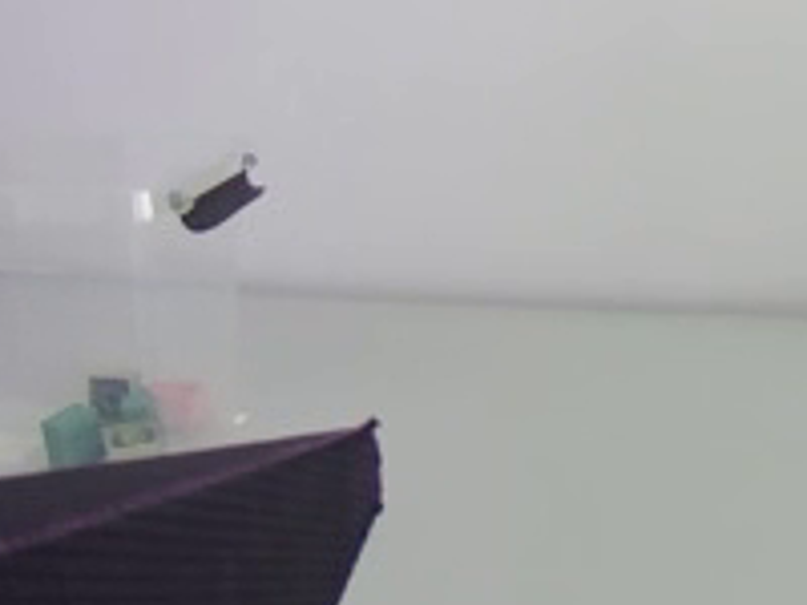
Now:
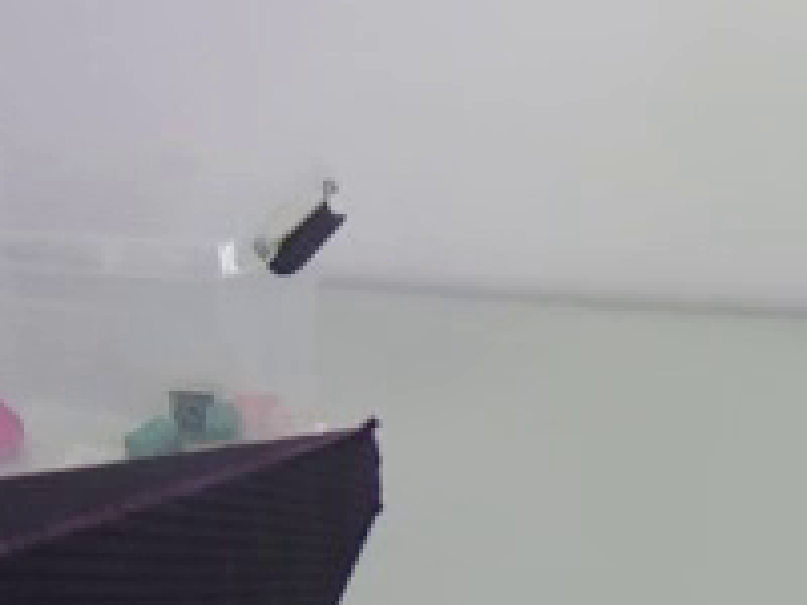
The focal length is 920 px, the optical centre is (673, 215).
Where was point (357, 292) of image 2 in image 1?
[292, 295]
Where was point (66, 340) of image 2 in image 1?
out of view
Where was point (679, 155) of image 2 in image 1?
[604, 154]
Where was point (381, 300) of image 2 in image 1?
[317, 303]
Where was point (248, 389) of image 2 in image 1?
[167, 374]
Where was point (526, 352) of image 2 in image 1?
[453, 353]
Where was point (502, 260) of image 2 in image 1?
[428, 266]
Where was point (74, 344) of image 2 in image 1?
out of view
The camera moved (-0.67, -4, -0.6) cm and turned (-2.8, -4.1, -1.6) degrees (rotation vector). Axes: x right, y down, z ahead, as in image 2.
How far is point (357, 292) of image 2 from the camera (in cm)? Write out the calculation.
Match in image 1: (292, 295)
Lens distortion: too large to triangulate
Estimated depth ≈ 80.7 cm
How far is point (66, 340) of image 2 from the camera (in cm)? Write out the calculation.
Match in image 1: out of view, so can't triangulate
Estimated depth ≈ 38.4 cm
